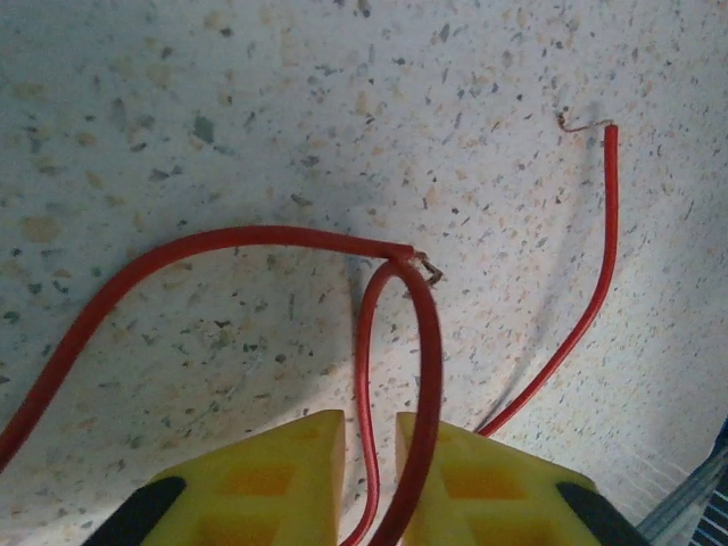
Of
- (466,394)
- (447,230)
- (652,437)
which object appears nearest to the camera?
(447,230)

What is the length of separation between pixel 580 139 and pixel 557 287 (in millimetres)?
47

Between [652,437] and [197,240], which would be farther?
[652,437]

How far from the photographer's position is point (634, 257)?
0.166 metres

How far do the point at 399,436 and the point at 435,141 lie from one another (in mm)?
61

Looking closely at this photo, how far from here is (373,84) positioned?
0.269 feet

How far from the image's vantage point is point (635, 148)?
5.48 inches

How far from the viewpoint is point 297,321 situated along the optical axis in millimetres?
92

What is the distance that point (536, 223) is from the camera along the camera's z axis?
124 millimetres

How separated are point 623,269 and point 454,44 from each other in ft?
0.389

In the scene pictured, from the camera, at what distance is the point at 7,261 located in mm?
61

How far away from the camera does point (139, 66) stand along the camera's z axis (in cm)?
6.1

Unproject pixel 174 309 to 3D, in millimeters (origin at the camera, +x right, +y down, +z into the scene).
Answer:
(-33, 7, 76)

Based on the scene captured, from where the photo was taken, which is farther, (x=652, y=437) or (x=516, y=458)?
(x=652, y=437)

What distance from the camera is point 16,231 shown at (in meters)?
0.060

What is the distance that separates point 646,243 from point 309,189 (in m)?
0.146

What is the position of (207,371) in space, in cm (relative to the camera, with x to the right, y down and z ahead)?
(-3.0, 1.9, 8.4)

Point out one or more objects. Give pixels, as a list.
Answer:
- loose red cable (261, 234)
